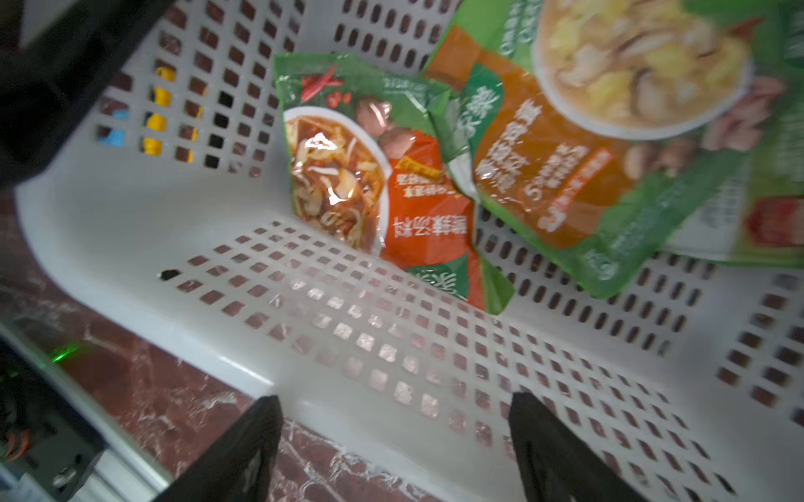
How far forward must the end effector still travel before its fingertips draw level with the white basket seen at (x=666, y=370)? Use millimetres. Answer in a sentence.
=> Along the gripper's pointing direction, the white basket seen at (x=666, y=370) lies ahead of the fingertips by 55 millimetres.
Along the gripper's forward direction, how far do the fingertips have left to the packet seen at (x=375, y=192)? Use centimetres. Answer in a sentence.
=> Looking down the gripper's axis, the fingertips are behind the packet seen at (x=375, y=192) by 9.4 centimetres.
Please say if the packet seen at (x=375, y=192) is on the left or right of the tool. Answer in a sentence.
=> Compared with the jaws, the packet seen at (x=375, y=192) is off to the left.
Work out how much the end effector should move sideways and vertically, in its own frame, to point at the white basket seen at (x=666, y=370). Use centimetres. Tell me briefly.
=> Go 15.5 centimetres right and 4.4 centimetres down.
